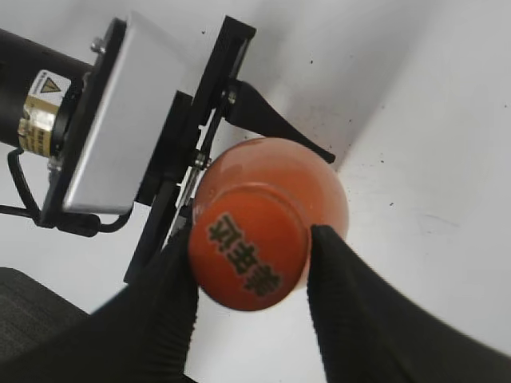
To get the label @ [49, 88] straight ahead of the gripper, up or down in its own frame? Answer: up
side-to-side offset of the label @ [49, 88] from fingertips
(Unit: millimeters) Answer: left by 94
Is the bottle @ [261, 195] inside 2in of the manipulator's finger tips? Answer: yes
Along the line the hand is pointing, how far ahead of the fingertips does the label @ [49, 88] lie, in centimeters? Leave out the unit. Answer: 8.9
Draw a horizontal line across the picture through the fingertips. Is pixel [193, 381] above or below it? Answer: below
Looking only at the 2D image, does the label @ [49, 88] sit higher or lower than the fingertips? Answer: higher
